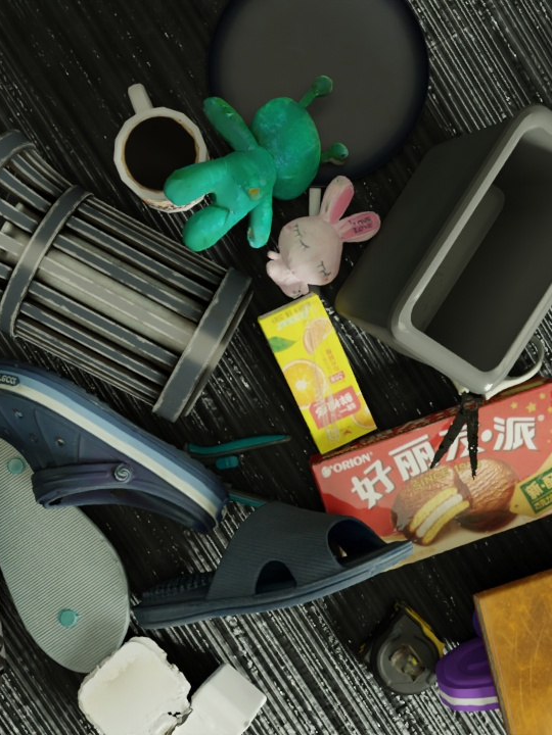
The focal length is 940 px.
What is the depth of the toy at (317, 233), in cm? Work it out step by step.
Endpoints: (284, 294), (372, 211)
Physical span ≈ 10.6 cm
Apparent span = √((372 - 284)² + (294 - 211)²) = 121 px
Distance = focal length · physical span / apparent span = 940 · 10.6 / 121 = 82.3 cm
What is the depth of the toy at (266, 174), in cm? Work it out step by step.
Endpoints: (329, 78), (188, 247)
Physical span ≈ 18.2 cm
Apparent span = √((329 - 188)² + (247 - 78)²) = 220 px
Distance = focal length · physical span / apparent span = 940 · 18.2 / 220 = 77.8 cm
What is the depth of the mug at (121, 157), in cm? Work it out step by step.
Endpoints: (142, 84), (143, 202)
Physical span ≈ 10.1 cm
Apparent span = √((143 - 142)² + (202 - 84)²) = 118 px
Distance = focal length · physical span / apparent span = 940 · 10.1 / 118 = 80.5 cm
